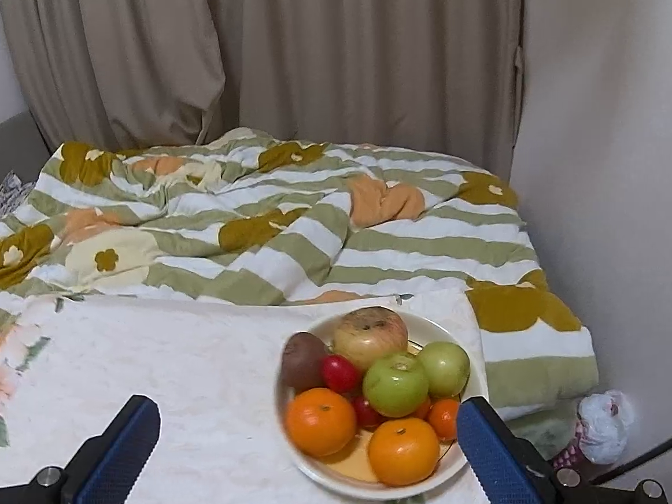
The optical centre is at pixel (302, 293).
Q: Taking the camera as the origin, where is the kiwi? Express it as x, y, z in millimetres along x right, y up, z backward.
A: (-2, -45, -304)
